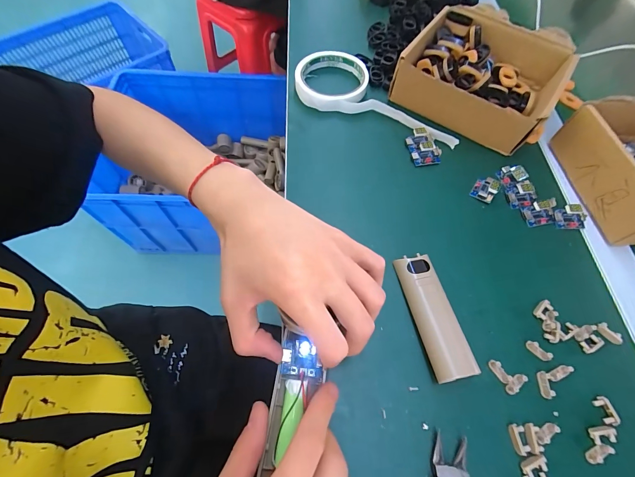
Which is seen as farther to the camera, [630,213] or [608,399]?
[630,213]

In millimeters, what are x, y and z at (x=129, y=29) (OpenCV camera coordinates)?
(-694, -767, 1113)

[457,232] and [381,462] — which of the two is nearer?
[381,462]

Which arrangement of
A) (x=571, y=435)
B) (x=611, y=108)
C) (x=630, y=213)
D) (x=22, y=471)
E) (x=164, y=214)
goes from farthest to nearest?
(x=164, y=214), (x=611, y=108), (x=630, y=213), (x=571, y=435), (x=22, y=471)

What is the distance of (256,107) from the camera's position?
3.378 feet

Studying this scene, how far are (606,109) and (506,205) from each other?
0.154 metres

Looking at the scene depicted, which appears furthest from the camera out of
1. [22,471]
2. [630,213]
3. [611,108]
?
[611,108]

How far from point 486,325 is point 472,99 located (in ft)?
0.754

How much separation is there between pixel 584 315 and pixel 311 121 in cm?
34.0

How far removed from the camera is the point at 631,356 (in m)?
0.252

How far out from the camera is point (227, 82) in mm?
933

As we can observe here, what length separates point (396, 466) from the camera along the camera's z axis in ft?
0.708

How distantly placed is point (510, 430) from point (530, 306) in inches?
4.09

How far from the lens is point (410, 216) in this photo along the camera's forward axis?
1.065ft

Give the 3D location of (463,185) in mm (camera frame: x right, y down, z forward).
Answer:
(158, -57, 327)

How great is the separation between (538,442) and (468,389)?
5.5 cm

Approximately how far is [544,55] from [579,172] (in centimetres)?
15.9

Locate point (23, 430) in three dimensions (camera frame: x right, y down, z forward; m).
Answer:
(-0.209, 0.136, 0.214)

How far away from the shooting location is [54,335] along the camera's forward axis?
0.222m

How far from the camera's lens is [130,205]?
2.503ft

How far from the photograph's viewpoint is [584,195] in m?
0.316

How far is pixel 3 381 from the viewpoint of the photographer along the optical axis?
20.6 centimetres

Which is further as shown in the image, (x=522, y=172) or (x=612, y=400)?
(x=522, y=172)
